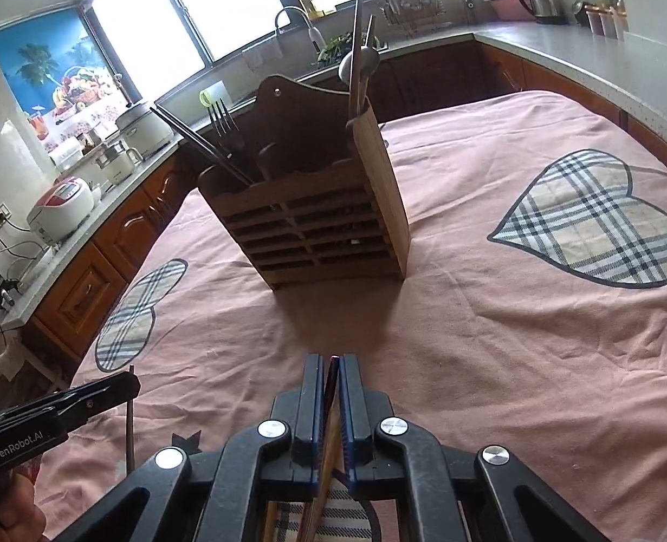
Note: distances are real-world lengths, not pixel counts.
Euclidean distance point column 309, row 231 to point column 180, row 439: 21 cm.
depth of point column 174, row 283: 43 cm.
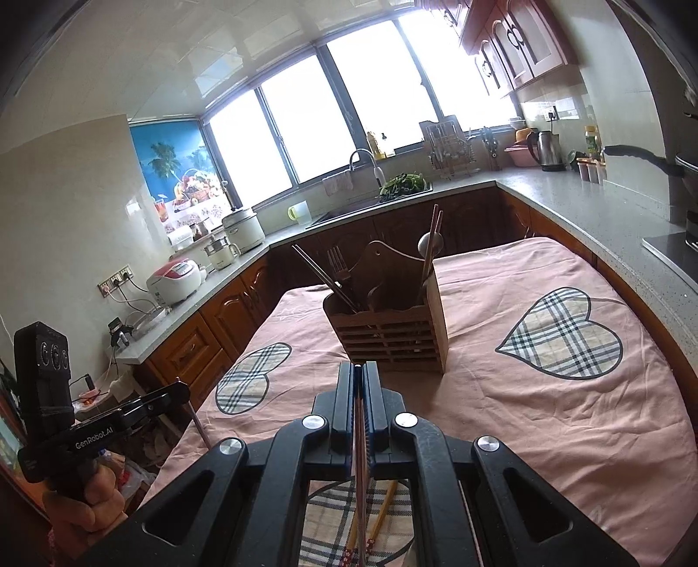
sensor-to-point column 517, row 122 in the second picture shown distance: 132 cm.
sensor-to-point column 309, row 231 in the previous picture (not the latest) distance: 27 cm.
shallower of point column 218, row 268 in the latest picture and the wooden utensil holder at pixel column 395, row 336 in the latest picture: The wooden utensil holder at pixel column 395, row 336 in the latest picture.
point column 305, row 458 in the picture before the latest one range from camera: 7 cm.
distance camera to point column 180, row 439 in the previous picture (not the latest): 23 cm.
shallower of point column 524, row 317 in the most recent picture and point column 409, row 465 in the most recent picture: Point column 409, row 465 in the most recent picture.
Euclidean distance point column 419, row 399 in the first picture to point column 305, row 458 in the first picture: 14 cm.
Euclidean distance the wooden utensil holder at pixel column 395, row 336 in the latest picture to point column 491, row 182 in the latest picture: 120 cm.
